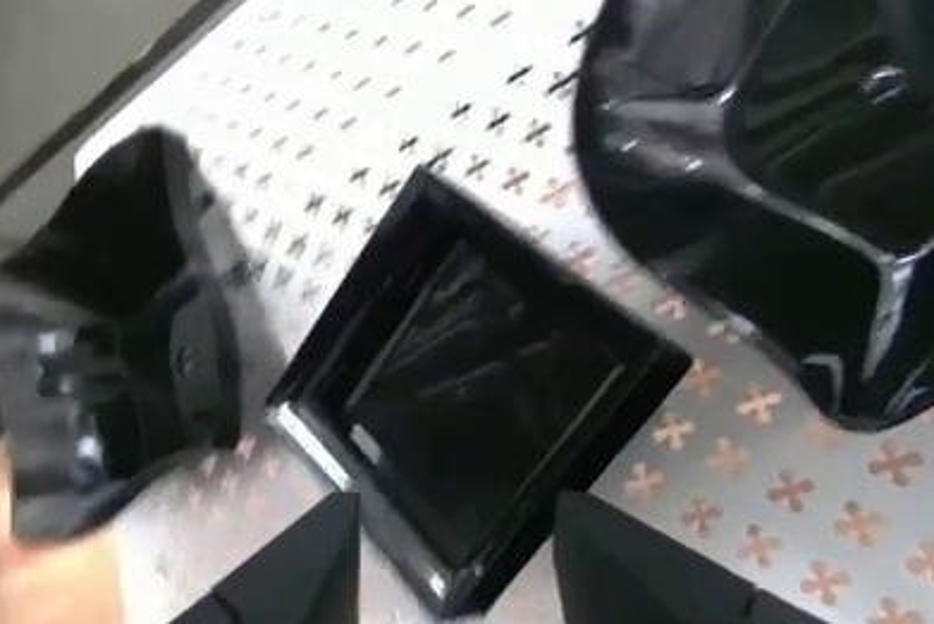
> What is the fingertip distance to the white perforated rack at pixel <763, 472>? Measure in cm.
5.9 cm
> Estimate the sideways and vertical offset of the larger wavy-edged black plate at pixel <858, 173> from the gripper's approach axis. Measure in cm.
5.5 cm right, 4.6 cm up
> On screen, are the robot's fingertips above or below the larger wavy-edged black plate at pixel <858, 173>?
below
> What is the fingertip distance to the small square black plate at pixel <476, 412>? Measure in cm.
4.7 cm
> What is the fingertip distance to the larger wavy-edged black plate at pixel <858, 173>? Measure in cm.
7.4 cm
